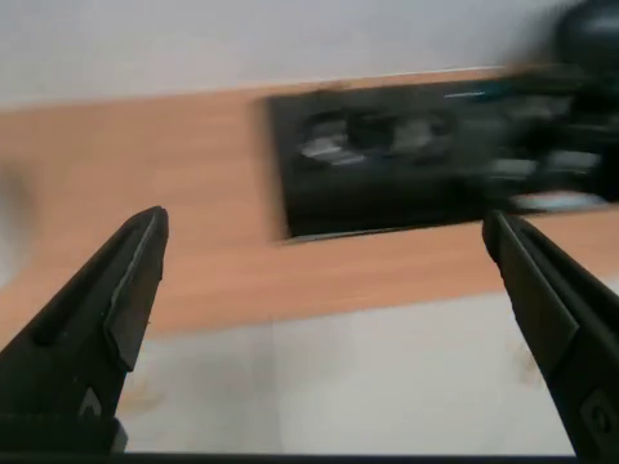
<question>Give the pixel coordinates of the wooden countertop. It may not be in the frame, in which case answer none.</question>
<answer>x=145, y=163</answer>
<question>Point to the black hob. It may not be in the frame, in which case answer none.</question>
<answer>x=428, y=168</answer>
